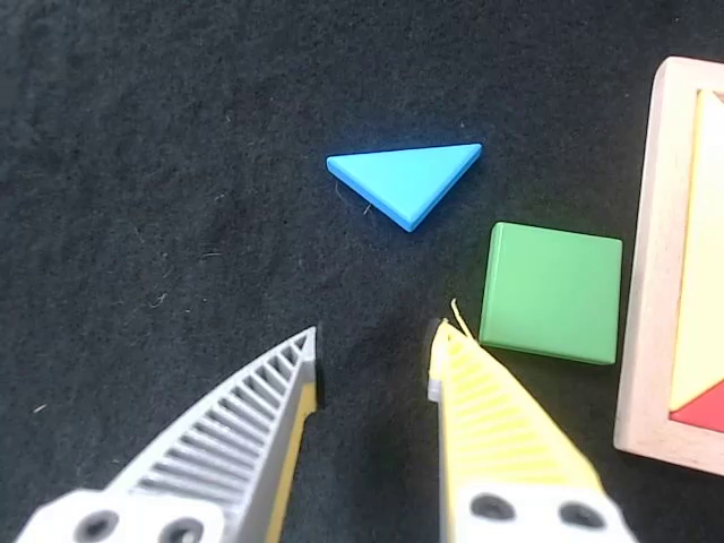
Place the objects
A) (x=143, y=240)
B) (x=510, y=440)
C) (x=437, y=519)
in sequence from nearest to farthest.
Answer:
(x=510, y=440)
(x=437, y=519)
(x=143, y=240)

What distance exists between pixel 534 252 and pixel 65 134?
159 millimetres

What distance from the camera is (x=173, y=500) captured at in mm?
73

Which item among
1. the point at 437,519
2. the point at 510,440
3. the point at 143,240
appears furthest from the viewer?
the point at 143,240

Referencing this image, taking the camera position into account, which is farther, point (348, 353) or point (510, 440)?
point (348, 353)

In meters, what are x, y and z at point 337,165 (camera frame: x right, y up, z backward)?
(-0.004, 0.031, -0.162)

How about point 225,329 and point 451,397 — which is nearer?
point 451,397

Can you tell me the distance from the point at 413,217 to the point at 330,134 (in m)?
0.04

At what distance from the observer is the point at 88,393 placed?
0.507ft

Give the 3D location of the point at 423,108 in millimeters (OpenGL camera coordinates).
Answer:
(24, 52, -170)

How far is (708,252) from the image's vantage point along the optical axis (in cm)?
14.7

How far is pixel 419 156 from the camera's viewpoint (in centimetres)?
15.8

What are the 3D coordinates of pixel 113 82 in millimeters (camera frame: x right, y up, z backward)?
(-83, 64, -182)

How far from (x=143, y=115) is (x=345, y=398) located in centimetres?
11.8

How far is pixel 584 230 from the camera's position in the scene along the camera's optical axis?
155 millimetres

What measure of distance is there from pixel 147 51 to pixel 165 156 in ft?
0.14

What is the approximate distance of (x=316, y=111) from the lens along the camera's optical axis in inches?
6.80

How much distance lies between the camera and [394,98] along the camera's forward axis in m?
0.17

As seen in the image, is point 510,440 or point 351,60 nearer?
point 510,440

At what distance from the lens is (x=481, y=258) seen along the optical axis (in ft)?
0.51

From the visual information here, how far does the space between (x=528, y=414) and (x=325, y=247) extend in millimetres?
84

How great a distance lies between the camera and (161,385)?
153mm

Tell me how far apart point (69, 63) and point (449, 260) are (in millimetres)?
152
